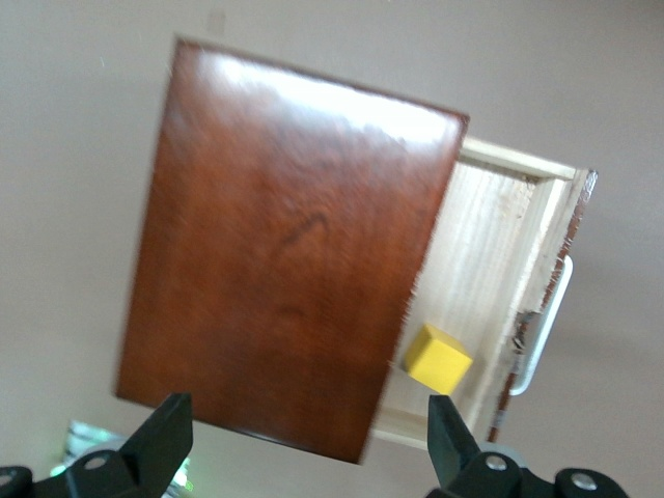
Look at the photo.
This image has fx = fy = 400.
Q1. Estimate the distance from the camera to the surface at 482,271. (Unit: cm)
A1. 44.4 centimeters

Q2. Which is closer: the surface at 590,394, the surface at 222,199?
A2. The surface at 222,199

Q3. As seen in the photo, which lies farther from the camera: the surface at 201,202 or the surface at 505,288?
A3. The surface at 505,288

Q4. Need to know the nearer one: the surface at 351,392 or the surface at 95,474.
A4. The surface at 95,474

